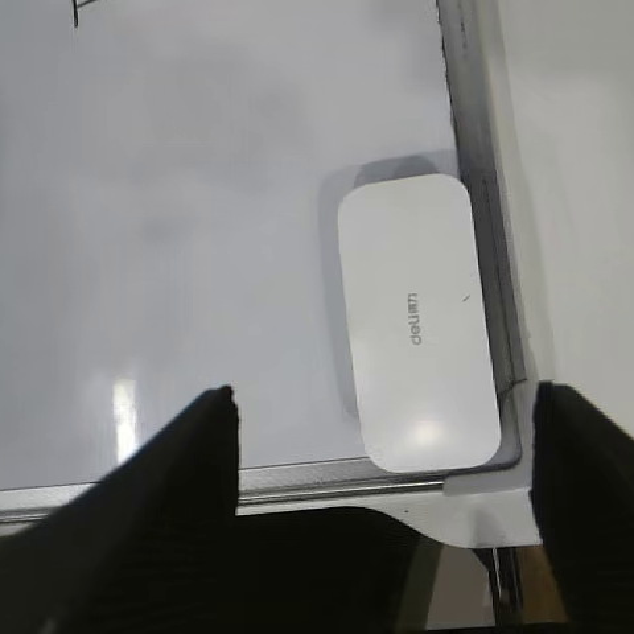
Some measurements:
1. Would the hand remain short of the white eraser @ (x=418, y=321) following a 40 cm forward move along its axis? Format: JSON
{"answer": false}
2. Looking at the image, how far left or right of the fingertips is the white eraser @ (x=418, y=321) in cm? No need to be exact. Format: JSON Positive means right.
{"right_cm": 2}
